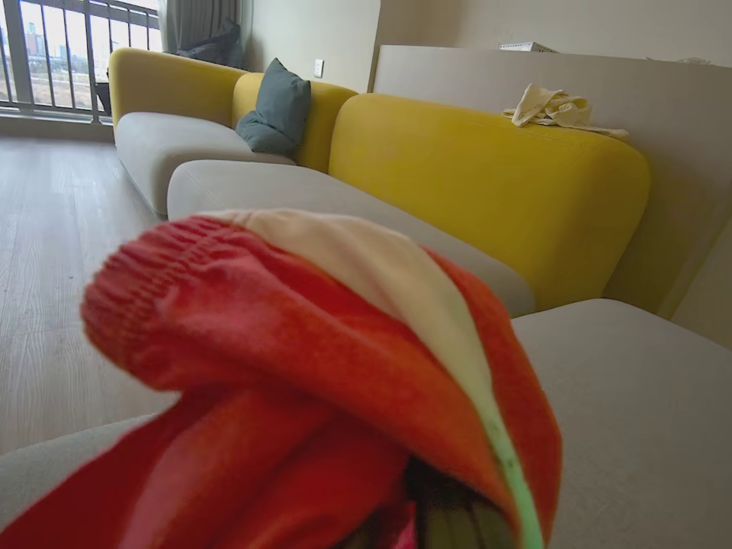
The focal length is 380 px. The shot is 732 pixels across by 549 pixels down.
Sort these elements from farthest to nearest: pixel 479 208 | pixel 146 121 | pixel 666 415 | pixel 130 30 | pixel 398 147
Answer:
pixel 130 30 > pixel 146 121 > pixel 398 147 > pixel 479 208 > pixel 666 415

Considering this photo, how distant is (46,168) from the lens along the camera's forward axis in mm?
2039

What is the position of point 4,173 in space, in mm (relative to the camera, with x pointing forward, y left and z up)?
(1885, 1733, 487)

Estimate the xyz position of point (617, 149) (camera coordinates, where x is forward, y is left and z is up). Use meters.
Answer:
(0.737, -0.519, 0.259)

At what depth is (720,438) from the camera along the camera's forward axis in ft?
1.18

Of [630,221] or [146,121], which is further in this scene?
[146,121]

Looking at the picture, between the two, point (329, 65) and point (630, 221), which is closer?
point (630, 221)

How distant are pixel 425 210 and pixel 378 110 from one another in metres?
0.41

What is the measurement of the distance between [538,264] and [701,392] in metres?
0.41

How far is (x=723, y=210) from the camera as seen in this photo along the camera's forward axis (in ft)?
2.56

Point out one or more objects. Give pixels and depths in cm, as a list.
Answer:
- seat [670,427]: 36.3 cm

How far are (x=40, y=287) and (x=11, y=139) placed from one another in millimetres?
2079

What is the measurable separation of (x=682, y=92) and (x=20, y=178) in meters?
2.56

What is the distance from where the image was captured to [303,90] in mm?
1431

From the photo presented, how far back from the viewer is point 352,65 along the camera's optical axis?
176.6 centimetres

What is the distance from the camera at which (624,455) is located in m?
0.32

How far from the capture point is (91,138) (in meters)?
2.72

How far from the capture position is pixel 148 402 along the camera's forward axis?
2.621 feet
